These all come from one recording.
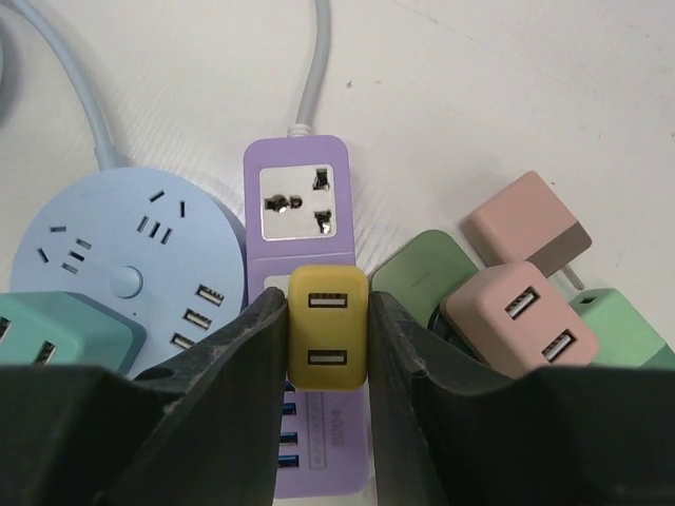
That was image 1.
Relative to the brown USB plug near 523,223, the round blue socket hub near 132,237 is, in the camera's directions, 180 mm to the left, 6 mm down and 1 mm back.
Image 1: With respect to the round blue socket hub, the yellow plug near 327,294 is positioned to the right in the frame.
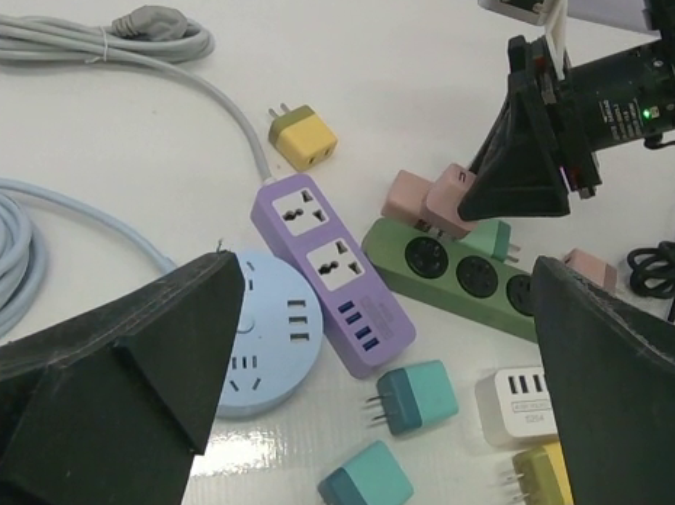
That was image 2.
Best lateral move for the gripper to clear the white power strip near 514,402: left.
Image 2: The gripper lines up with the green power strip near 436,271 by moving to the right.
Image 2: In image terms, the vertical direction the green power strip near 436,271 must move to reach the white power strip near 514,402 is down.
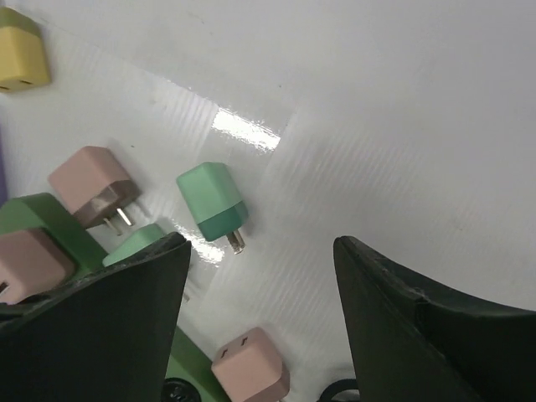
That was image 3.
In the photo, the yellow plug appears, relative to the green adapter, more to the left.
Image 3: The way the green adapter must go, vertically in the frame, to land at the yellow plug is up.
